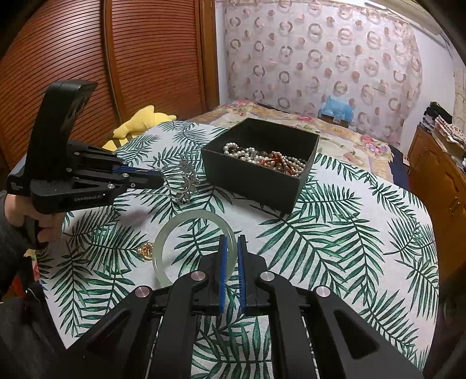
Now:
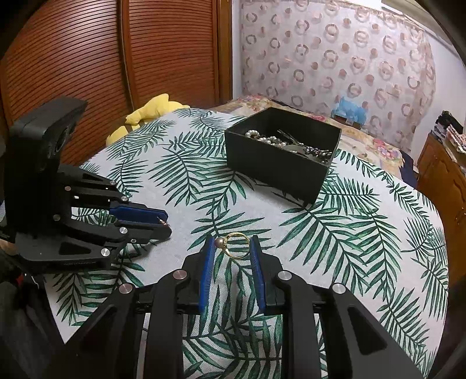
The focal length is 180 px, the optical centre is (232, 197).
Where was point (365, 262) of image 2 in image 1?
[343, 269]
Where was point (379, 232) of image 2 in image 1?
[359, 236]
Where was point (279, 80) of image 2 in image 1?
[265, 83]
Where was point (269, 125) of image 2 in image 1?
[248, 136]
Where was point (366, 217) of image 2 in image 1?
[346, 223]
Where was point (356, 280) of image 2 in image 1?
[334, 287]
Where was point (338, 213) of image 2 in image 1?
[316, 221]
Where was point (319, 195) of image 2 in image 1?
[297, 205]
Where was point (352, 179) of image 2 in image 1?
[332, 185]
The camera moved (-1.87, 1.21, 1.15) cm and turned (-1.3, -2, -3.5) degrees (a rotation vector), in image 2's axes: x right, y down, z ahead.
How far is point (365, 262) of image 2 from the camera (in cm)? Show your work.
In image 1: (343, 269)
Lens distortion: too large to triangulate
Depth by eye ≈ 13.9 cm
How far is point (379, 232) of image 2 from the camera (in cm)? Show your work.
In image 1: (359, 236)
Lens distortion: too large to triangulate
Depth by eye ≈ 16.1 cm
